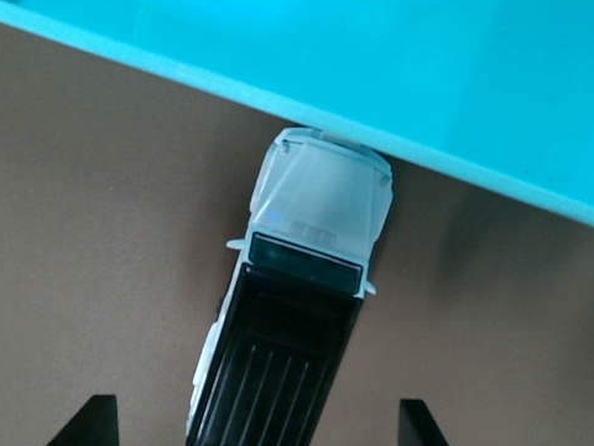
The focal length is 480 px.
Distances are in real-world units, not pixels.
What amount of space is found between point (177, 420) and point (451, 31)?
0.205m

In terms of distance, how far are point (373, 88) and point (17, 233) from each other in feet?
0.529

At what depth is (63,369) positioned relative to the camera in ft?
0.687

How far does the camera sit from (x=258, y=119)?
0.649 feet

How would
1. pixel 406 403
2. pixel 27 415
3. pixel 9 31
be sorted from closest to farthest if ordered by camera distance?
pixel 406 403
pixel 9 31
pixel 27 415

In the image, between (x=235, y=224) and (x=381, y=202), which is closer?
(x=381, y=202)

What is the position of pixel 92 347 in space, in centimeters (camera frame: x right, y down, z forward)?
(-9.0, 5.5, 20.8)

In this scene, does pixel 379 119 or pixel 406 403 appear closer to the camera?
pixel 406 403

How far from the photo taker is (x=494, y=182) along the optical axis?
0.180 meters

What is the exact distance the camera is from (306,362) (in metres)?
0.164

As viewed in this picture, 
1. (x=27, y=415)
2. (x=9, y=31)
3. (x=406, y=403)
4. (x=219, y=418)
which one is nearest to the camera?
(x=406, y=403)

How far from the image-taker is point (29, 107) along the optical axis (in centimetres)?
19.4

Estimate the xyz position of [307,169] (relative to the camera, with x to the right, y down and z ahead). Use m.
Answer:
(0.004, -0.020, 0.176)

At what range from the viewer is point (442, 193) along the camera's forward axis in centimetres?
20.5

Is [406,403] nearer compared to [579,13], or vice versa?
[406,403]

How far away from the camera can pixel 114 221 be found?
0.661ft

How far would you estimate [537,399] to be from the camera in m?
0.217

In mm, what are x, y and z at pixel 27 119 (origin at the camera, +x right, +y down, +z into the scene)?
(-110, -42, 195)

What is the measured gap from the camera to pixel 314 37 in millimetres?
195

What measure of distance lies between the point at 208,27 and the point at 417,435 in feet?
0.542

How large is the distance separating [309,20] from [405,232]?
0.314 ft

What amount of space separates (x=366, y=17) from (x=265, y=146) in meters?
0.066

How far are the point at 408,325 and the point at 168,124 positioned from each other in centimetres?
13.4
